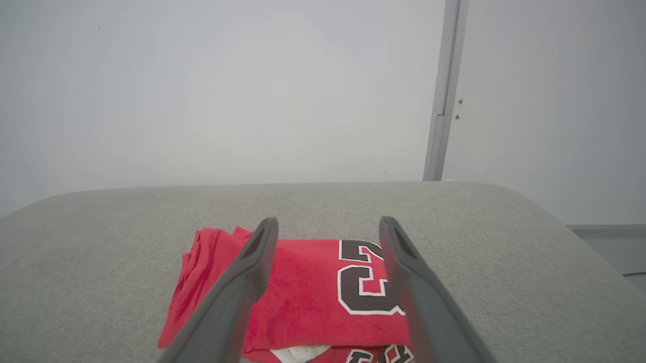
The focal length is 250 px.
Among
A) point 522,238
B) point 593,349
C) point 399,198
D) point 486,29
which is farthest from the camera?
point 486,29

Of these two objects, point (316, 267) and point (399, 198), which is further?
point (399, 198)

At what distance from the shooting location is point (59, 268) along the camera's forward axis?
0.309 m

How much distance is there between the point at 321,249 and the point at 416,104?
525mm

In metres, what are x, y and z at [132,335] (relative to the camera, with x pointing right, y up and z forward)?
(-0.182, -0.148, 0.229)

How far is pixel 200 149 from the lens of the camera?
70.8 centimetres

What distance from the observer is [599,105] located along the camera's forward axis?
25.61 inches

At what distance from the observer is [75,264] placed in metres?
0.314

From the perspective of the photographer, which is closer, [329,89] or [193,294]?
[193,294]

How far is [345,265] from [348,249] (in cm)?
2.1

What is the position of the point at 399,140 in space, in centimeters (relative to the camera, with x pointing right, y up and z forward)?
(20.8, 10.9, 67.5)

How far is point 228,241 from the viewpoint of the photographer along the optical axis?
24.9 centimetres

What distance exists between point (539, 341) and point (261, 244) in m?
0.256

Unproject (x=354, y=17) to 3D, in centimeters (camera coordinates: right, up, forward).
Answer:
(7.1, 36.3, 54.7)

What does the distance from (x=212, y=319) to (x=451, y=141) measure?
793mm

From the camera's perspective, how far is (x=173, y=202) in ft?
1.484

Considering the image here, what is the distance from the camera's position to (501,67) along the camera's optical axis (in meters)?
0.627

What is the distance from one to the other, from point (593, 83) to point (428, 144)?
18.56 inches

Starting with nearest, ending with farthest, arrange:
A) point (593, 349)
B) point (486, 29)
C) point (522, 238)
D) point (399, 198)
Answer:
point (593, 349) < point (522, 238) < point (399, 198) < point (486, 29)

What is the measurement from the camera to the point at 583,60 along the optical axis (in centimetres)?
61.0

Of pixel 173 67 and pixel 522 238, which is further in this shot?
pixel 173 67

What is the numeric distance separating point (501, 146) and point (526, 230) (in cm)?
49.4

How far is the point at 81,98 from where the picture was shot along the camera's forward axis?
649 mm
